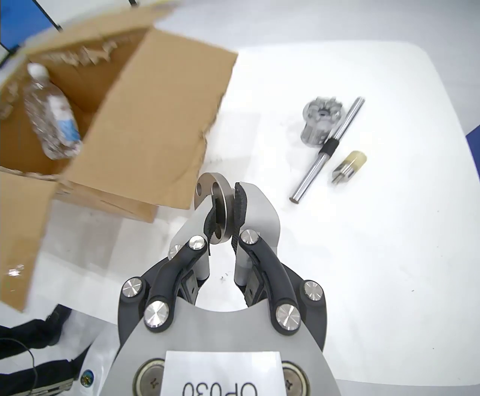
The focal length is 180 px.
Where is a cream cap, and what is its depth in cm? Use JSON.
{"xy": [348, 167], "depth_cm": 25.0}
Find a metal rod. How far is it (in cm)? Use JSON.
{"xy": [330, 147], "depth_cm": 27.1}
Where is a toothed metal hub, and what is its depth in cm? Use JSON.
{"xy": [320, 119], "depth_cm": 25.3}
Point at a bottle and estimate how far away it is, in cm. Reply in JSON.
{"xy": [52, 115], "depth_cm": 33.2}
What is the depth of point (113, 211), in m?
0.267
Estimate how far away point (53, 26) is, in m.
2.439
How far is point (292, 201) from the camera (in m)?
0.265
